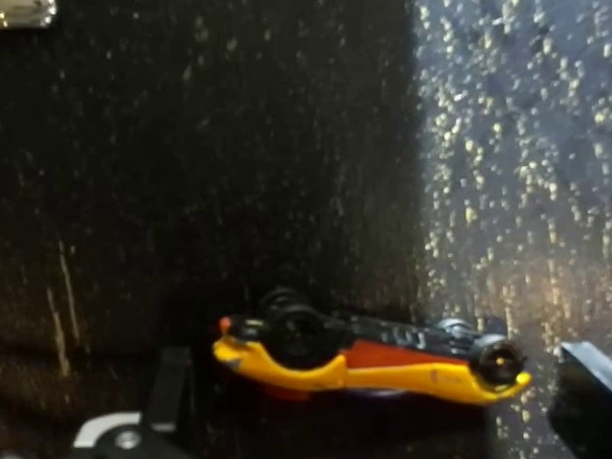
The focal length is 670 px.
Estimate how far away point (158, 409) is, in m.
0.13
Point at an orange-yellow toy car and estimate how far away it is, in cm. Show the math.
Location: (310, 352)
Edge pixels: (221, 332), (525, 385)
Span in pixels = √((525 - 221)² + (385 - 332)²) = 309 px
Physical span ≈ 6.9 cm
Distance = focal length × physical span / span in pixels = 670 × 6.9 / 309 = 15.0 cm
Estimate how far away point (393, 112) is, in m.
0.17
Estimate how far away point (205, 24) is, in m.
0.16
